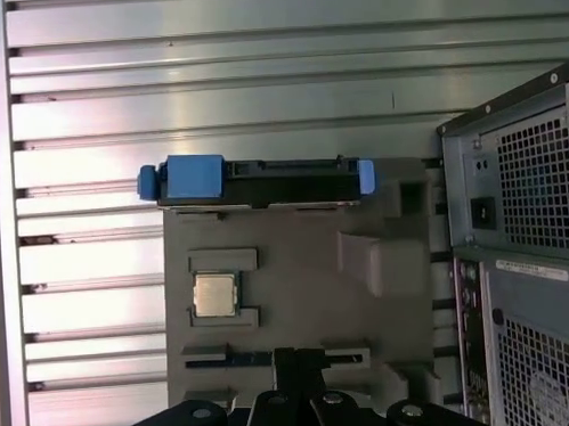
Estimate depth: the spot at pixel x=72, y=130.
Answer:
Approximately 37.0 centimetres.
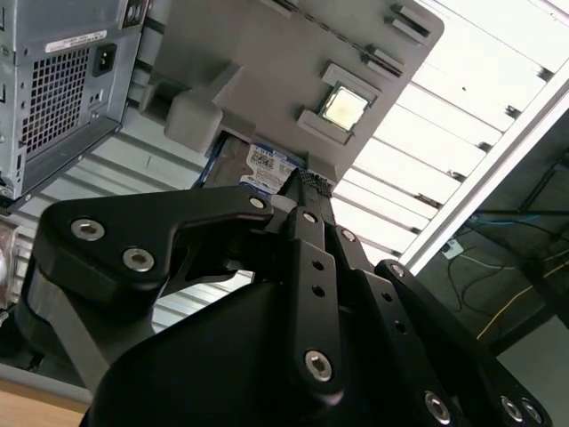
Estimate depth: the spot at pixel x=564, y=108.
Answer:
Approximately 33.9 centimetres.
